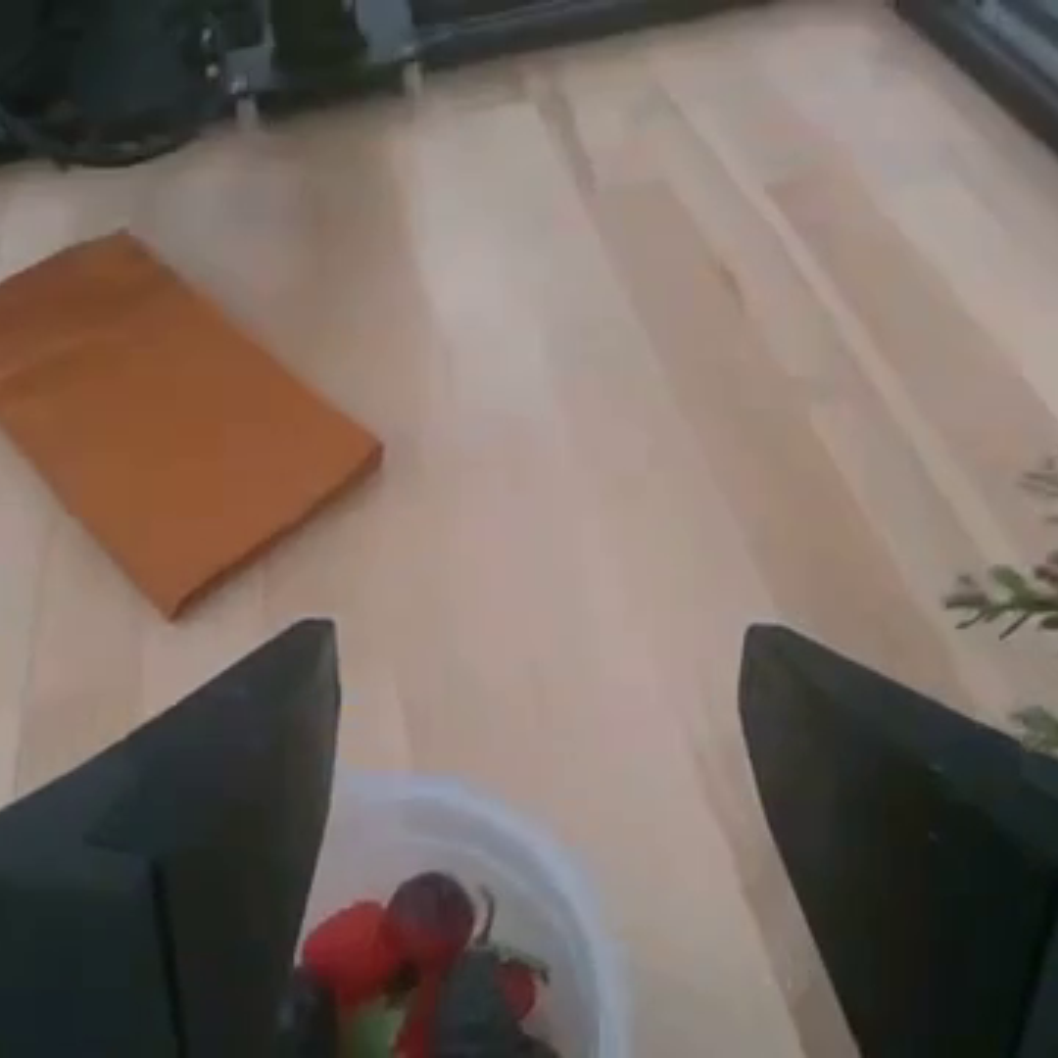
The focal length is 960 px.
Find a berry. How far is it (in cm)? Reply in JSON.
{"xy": [351, 950], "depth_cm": 25.0}
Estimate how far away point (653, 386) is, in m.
0.422
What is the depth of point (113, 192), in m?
0.576
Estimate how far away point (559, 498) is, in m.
0.388
